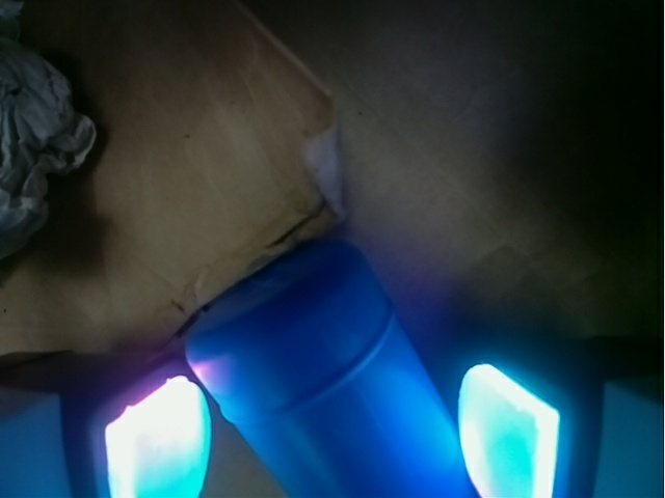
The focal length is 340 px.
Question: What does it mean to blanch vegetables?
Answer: Boil briefly, then cool in ice water

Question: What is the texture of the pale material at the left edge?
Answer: Crumpled and wrinkled

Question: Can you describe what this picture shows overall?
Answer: A dim close-up shows a smooth blue cylindrical object, like a bottle or container with a lid, between two brightly glowing gripper fingertips. Behind it is a brownish surface with a worn edge, and some crumpled pale material sits at the left. Much of the right side is in shadow.

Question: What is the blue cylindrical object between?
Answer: The two glowing gripper fingertips

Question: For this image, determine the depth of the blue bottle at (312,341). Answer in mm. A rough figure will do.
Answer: 62 millimeters

